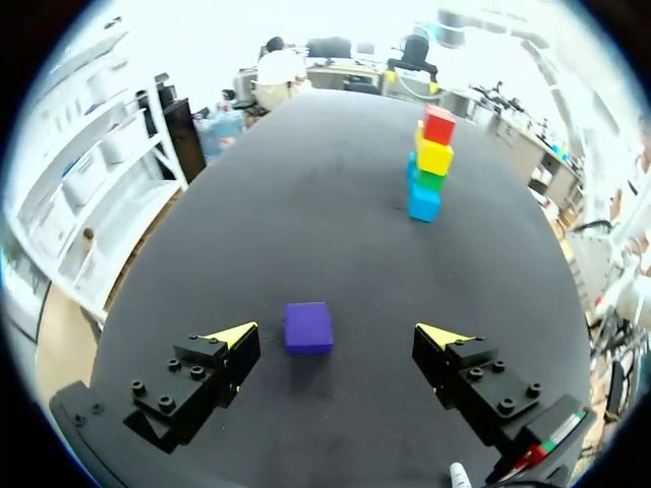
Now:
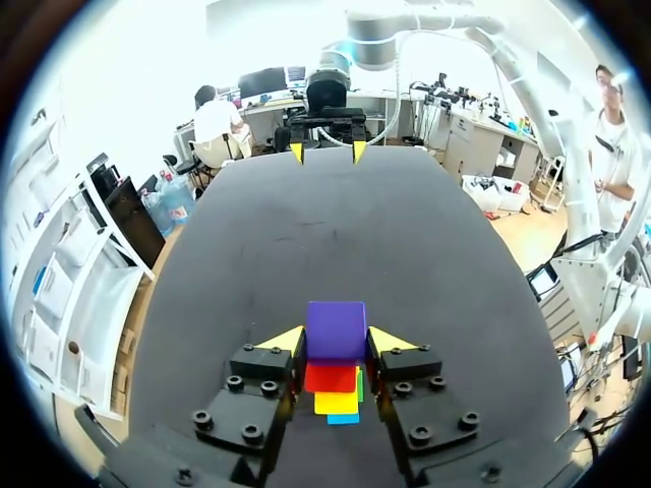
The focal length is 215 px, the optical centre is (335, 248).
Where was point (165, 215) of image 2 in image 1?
[213, 141]
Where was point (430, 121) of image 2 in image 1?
[480, 121]
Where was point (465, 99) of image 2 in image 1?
[515, 109]
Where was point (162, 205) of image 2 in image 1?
[212, 132]
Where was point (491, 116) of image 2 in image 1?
[538, 135]
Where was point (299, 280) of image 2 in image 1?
[382, 144]
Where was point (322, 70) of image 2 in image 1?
[415, 35]
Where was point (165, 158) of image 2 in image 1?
[224, 92]
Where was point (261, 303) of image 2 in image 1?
[352, 147]
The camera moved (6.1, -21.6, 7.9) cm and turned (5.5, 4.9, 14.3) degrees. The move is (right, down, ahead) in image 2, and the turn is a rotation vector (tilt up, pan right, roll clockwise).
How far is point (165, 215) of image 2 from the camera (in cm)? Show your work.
In image 1: (213, 141)
Lens distortion: too large to triangulate
Depth by eye ≈ 146.4 cm
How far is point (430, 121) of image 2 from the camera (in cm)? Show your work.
In image 1: (480, 121)
Lens distortion: too large to triangulate
Depth by eye ≈ 191.9 cm
